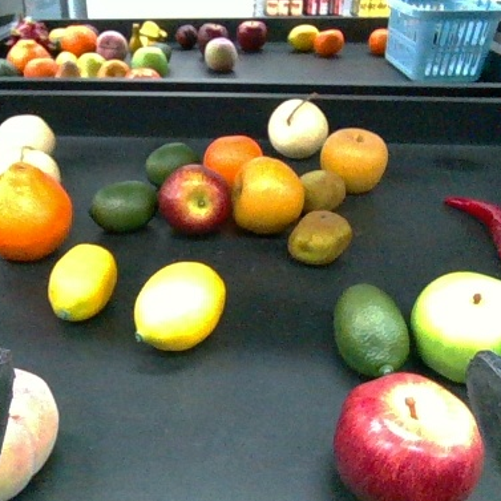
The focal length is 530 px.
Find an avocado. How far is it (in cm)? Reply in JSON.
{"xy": [372, 328], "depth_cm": 41.0}
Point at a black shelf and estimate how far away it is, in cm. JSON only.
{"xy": [219, 456], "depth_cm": 36.7}
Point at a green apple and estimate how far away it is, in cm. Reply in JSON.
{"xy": [472, 318], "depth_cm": 39.3}
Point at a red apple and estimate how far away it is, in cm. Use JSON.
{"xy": [408, 445], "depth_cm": 28.3}
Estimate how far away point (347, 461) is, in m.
0.308
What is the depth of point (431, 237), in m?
0.632
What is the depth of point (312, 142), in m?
0.795
